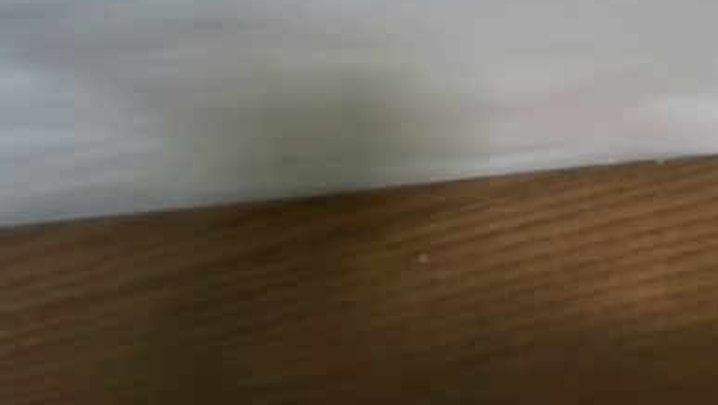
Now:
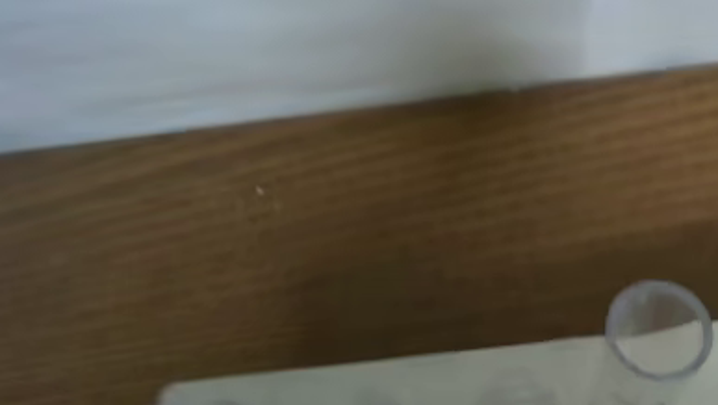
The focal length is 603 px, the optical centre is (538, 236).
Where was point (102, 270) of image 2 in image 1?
[265, 340]
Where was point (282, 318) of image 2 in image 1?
[468, 391]
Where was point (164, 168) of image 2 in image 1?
[317, 231]
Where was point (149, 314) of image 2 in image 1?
[324, 388]
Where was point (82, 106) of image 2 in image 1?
[239, 167]
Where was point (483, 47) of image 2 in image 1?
[648, 121]
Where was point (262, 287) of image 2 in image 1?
[442, 357]
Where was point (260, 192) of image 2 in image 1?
[424, 258]
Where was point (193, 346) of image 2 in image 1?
out of view
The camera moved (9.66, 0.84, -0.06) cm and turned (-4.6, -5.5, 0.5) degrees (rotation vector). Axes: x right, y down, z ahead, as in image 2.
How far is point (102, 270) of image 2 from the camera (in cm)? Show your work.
Match in image 1: (265, 340)
Lens distortion: small
Corrected for the turn = (265, 340) rotated by (4.6, 5.5, -0.5) degrees = (335, 290)
Disparity in x = 335 - 102 = 233 px
Pixels from centre = 335 - 538 = -203 px
Depth = (focal length * move right - pixels from centre * move ahead) / disparity = (603 * 9.66 - (-203) * (-0.06)) / 233 = (5824.98 - 12.18) / 233 = 5812.8 / 233 = 24.9 cm
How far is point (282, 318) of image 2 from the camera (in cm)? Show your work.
Match in image 1: (468, 391)
Lens distortion: small
Corrected for the turn = (468, 391) rotated by (4.6, 5.5, -0.5) degrees = (528, 340)
Disparity in x = 528 - 282 = 246 px
Pixels from centre = 528 - 538 = -10 px
Depth = (focal length * move right - pixels from centre * move ahead) / disparity = (603 * 9.66 - (-10) * (-0.06)) / 246 = (5824.98 - 0.6) / 246 = 5824.38 / 246 = 23.7 cm
